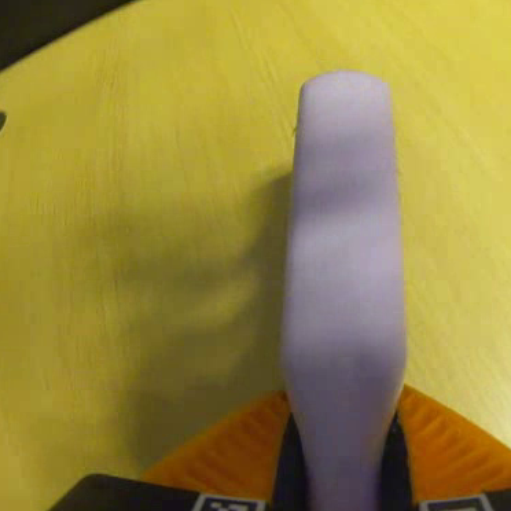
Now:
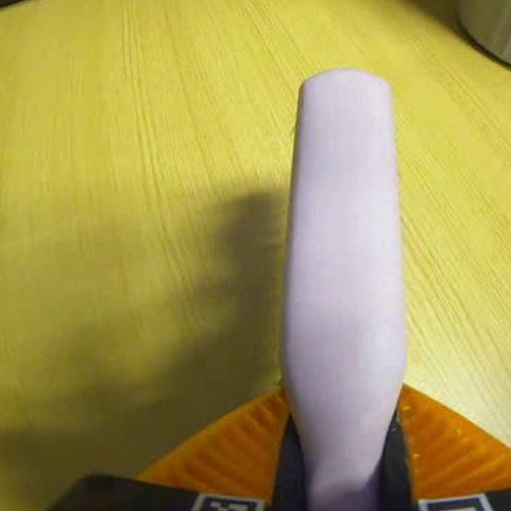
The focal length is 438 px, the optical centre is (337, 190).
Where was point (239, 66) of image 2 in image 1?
[377, 47]
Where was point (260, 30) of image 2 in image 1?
[389, 6]
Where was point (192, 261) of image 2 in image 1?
hidden
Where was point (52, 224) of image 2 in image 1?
[195, 243]
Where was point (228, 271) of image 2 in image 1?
hidden
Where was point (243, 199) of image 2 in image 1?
hidden
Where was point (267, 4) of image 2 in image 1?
out of view
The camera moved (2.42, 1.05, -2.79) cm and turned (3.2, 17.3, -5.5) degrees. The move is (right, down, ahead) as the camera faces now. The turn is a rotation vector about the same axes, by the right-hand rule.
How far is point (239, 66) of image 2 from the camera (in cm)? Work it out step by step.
In image 1: (377, 47)
Lens distortion: too large to triangulate
Depth ≈ 31.1 cm
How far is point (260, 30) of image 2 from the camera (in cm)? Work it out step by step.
In image 1: (389, 6)
Lens distortion: too large to triangulate
Depth ≈ 34.1 cm
